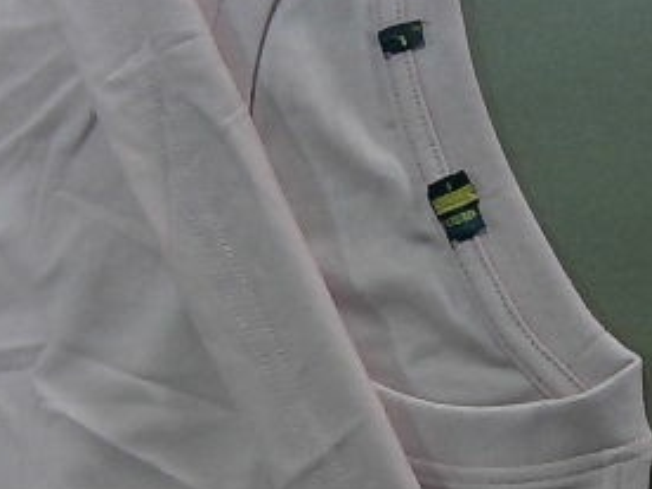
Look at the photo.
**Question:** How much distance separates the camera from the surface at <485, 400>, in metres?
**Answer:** Approximately 0.288 metres.

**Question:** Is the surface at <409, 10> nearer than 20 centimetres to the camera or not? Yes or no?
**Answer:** No

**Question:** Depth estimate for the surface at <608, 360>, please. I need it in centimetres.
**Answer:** The depth is 27.5 centimetres.

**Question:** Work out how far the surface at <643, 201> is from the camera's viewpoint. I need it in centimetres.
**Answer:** The surface at <643, 201> sits about 27.8 centimetres away.

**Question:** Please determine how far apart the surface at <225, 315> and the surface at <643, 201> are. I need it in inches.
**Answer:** About 4.7 inches.

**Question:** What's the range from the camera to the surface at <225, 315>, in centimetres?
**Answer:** Close to 31.5 centimetres.

